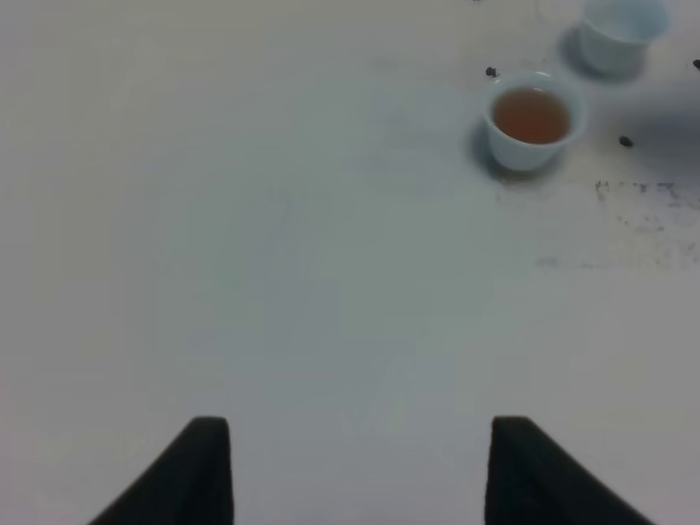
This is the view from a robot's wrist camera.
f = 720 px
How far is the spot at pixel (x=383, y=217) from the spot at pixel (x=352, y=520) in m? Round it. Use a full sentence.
Measured in 3D, the distance from the spot at pixel (x=383, y=217) to the spot at pixel (x=352, y=520) is 0.15 m.

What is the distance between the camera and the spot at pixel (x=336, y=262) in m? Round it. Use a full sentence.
The distance between the lens and the spot at pixel (x=336, y=262) is 0.36 m.

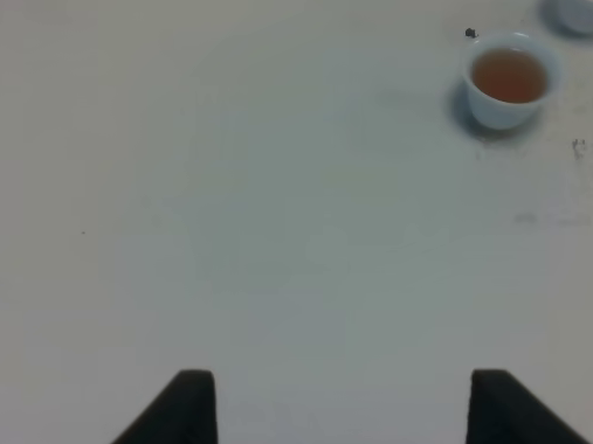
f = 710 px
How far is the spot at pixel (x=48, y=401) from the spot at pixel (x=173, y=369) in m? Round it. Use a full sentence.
Measured in 3D, the distance from the spot at pixel (x=48, y=401) to the spot at pixel (x=173, y=369) is 0.05 m.

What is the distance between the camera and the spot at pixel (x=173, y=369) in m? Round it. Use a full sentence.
The distance between the lens and the spot at pixel (x=173, y=369) is 0.31 m.

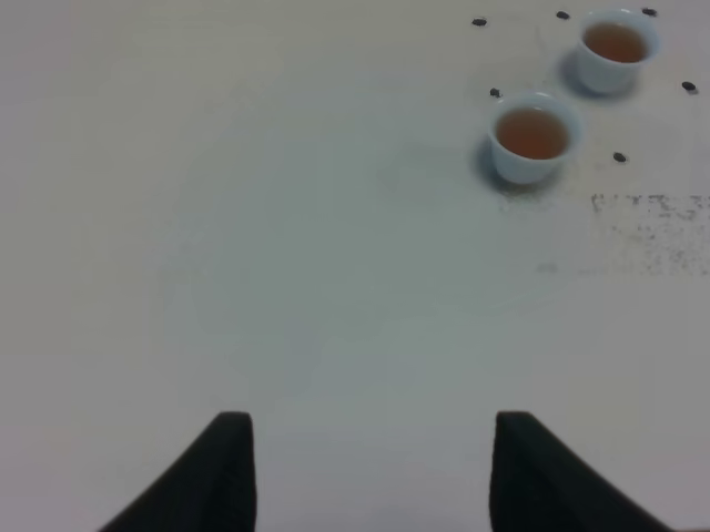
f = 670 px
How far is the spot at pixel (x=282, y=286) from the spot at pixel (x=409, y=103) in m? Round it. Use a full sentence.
Measured in 3D, the distance from the spot at pixel (x=282, y=286) to the spot at pixel (x=409, y=103) is 0.16 m.

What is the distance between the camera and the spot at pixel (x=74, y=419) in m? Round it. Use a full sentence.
The distance between the lens and the spot at pixel (x=74, y=419) is 0.31 m.

